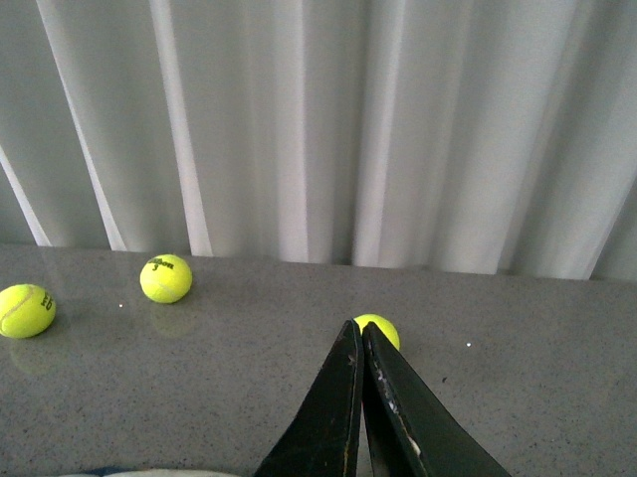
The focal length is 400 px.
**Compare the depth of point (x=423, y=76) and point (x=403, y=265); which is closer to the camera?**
The nearer one is point (x=423, y=76).

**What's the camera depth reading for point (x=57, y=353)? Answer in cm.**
49.1 cm from the camera.

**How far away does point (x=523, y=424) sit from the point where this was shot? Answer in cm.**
Close to 41.8 cm.

